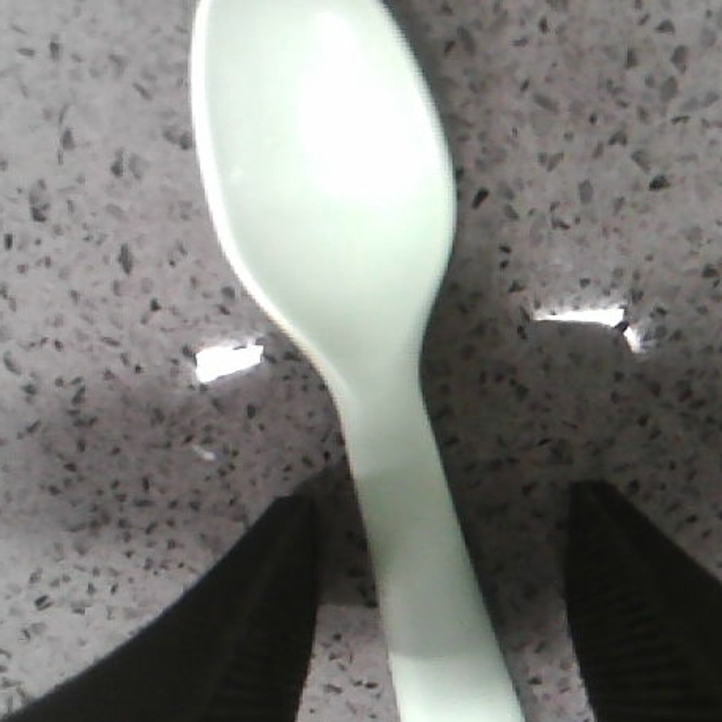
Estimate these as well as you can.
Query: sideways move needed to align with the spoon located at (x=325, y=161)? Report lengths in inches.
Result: Approximately 0.6 inches to the left.
